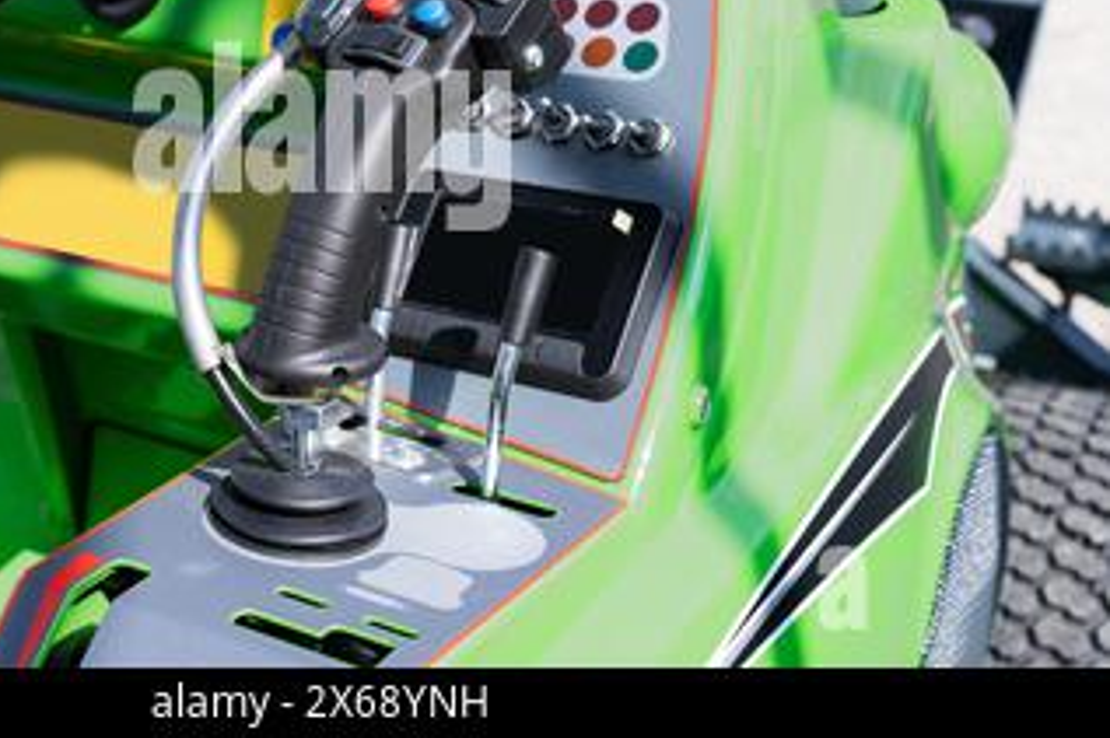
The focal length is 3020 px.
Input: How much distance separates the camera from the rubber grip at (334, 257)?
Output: 116.3 cm
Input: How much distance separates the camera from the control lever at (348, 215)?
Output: 117.1 cm
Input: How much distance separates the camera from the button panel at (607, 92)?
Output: 129.0 cm
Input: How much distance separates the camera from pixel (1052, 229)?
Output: 187.3 cm
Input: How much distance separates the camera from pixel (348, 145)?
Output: 118.4 cm
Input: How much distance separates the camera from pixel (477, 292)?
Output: 130.1 cm
